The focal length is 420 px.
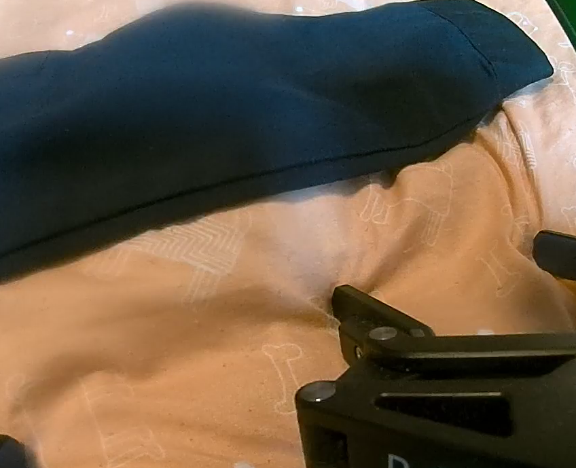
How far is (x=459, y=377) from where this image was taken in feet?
0.253

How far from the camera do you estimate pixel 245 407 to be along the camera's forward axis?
0.333 feet

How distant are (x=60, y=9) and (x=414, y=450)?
11.29 inches

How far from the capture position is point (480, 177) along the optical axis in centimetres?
16.9

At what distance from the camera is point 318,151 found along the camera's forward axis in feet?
0.483

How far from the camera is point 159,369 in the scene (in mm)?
105

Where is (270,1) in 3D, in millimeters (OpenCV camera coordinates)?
(-4, -158, 254)

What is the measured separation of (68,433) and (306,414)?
6.4 cm

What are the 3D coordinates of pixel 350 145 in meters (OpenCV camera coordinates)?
(0.024, -0.033, 0.152)

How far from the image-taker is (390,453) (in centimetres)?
6.5

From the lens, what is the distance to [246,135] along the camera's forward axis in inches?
5.58

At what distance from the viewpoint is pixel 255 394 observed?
0.341ft

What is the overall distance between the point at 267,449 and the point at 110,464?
0.041 metres

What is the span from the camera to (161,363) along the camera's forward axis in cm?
10.6

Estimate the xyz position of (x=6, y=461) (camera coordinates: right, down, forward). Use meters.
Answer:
(-0.067, 0.052, 0.073)
